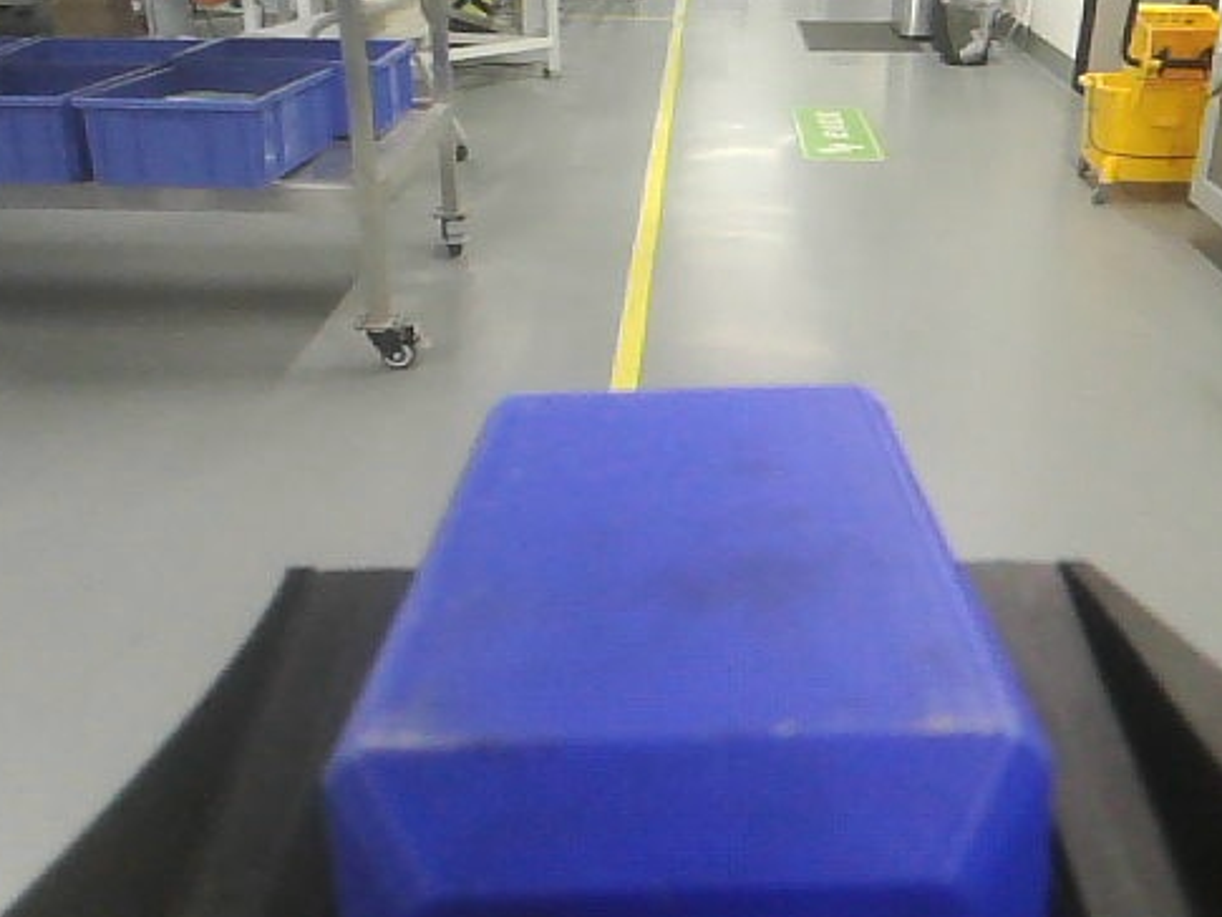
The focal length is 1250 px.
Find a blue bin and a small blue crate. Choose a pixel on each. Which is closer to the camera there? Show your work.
Blue bin: pixel (696, 704), depth ≈ 7.4 cm
Small blue crate: pixel (197, 122), depth ≈ 228.9 cm
Compare the depths: 7.4 < 228.9
Closer to the camera: blue bin
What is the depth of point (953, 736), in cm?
7.0
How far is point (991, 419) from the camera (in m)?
2.325
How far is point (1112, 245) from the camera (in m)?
3.234
